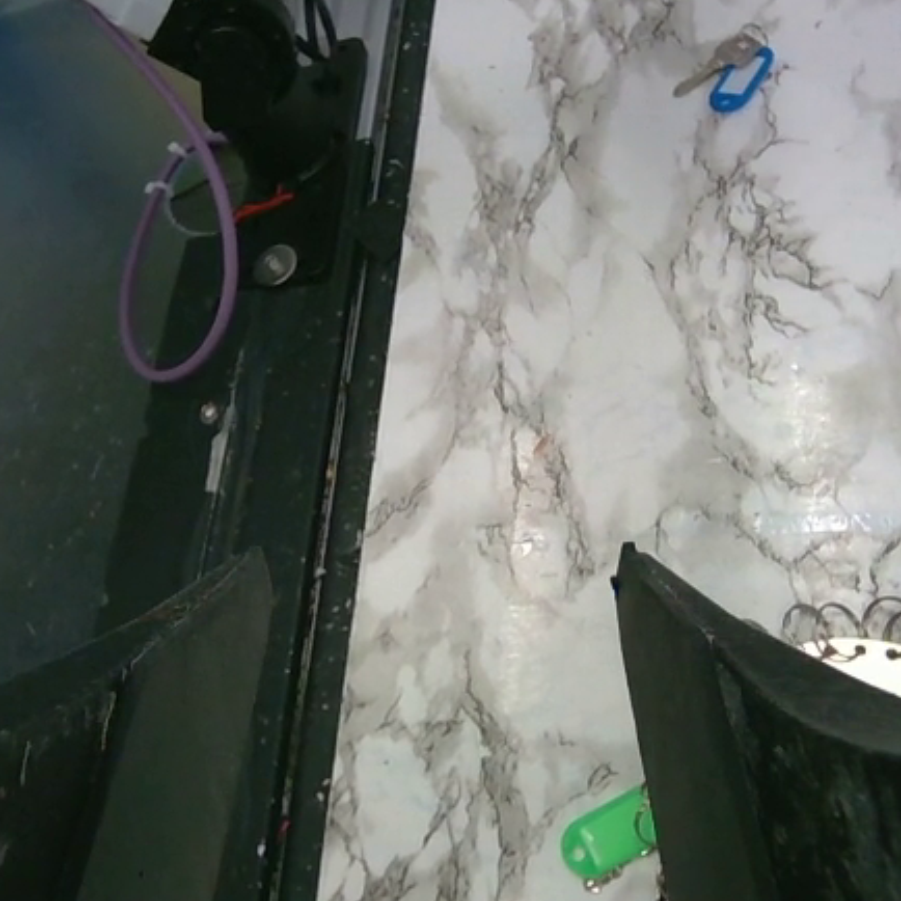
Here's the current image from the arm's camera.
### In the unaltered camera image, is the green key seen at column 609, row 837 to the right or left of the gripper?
right

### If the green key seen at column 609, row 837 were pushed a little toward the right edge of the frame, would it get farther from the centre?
yes

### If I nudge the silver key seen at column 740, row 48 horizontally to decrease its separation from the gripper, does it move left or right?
left

